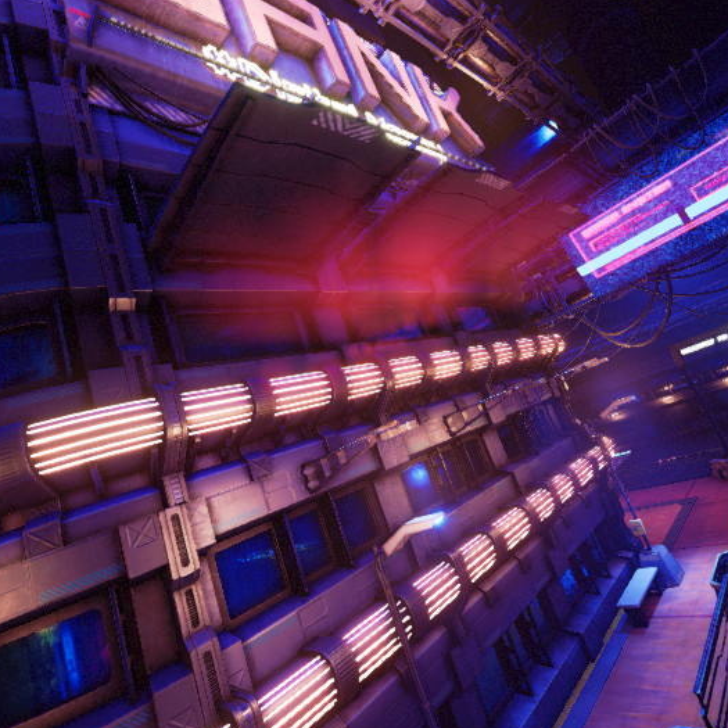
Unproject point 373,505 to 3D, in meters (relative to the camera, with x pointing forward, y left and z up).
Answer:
(10.75, -0.26, -3.32)

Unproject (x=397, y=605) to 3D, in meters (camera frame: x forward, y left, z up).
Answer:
(8.60, -0.65, -4.49)

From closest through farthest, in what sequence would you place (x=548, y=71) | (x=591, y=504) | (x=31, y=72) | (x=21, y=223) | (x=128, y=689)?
1. (x=128, y=689)
2. (x=21, y=223)
3. (x=31, y=72)
4. (x=591, y=504)
5. (x=548, y=71)

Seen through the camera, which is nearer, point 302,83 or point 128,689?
point 128,689

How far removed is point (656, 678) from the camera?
1102 cm

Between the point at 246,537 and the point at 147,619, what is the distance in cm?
196

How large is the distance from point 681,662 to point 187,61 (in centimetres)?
1889

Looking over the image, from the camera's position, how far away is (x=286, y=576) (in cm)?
886

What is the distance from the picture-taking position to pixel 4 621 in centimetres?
635

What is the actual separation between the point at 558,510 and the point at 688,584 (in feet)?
19.1

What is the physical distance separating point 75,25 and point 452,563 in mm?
13292

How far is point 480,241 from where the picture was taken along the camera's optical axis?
14529 mm

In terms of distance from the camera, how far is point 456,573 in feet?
31.8

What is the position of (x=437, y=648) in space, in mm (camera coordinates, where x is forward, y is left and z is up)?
(9713, -1588, -5976)

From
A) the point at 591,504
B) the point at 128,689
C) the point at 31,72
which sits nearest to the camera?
the point at 128,689

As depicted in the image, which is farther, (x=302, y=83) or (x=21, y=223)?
(x=302, y=83)

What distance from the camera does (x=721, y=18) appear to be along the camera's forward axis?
54.5 metres

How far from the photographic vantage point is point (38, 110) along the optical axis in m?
8.40

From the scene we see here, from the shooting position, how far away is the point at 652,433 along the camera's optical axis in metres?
39.6

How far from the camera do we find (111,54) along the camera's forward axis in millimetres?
8976

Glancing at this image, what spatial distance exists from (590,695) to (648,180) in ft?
62.9

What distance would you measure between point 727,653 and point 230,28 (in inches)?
803

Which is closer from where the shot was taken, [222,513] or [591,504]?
[222,513]
